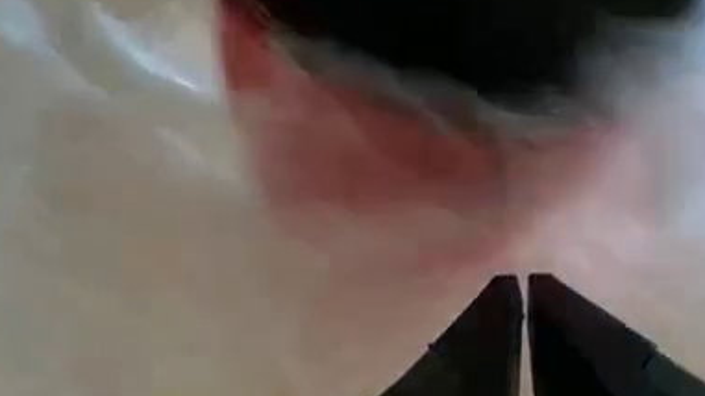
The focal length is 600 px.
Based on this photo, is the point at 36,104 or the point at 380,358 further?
the point at 36,104

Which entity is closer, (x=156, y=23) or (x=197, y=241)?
(x=197, y=241)

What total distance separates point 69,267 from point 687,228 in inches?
7.74

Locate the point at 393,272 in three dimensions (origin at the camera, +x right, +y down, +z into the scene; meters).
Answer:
(0.013, 0.023, 0.182)

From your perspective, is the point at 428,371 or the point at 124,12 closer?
the point at 428,371

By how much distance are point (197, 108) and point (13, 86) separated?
0.187 feet

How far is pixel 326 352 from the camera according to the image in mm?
168

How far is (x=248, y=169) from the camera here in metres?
0.200

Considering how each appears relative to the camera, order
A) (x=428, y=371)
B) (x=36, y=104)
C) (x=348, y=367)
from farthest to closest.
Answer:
(x=36, y=104) → (x=348, y=367) → (x=428, y=371)

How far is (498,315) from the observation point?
7.9 centimetres

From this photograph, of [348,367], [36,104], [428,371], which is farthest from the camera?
[36,104]

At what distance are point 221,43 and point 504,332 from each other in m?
0.185

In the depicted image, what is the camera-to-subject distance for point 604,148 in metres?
0.215

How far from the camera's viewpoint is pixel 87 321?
0.170m

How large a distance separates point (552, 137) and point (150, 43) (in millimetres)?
150

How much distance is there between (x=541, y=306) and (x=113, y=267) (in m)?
0.133

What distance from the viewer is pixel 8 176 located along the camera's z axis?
194 mm

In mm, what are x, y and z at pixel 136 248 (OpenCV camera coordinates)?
(-60, 14, 182)

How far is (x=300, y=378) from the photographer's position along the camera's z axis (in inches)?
6.45

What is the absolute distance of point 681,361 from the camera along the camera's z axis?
17.0cm

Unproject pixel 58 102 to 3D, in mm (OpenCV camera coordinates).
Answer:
(-93, -31, 210)

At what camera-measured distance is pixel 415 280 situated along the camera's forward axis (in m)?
0.181

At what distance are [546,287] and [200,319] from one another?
0.361 feet
